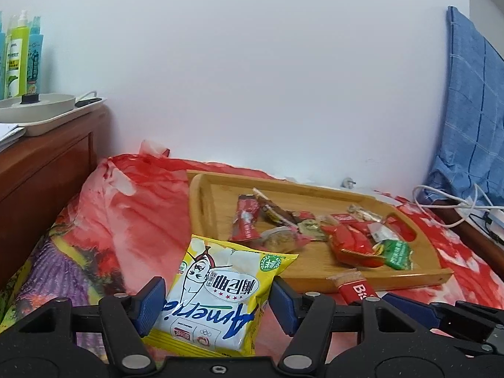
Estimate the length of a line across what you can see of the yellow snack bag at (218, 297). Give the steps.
True span ≈ 4.9 cm
Edge pixels: (174, 278), (260, 316)
Span in the image = √((260 − 174)² + (316 − 278)²) = 94 px
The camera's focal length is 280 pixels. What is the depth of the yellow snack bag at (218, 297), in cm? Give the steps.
Distance = focal length × true span ÷ span in the image = 280 × 4.9 ÷ 94 = 14.6 cm
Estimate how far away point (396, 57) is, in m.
0.525
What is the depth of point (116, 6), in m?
0.447
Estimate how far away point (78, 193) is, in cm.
40.9
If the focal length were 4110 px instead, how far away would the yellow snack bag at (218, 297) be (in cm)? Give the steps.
Distance = focal length × true span ÷ span in the image = 4110 × 4.9 ÷ 94 = 214.2 cm
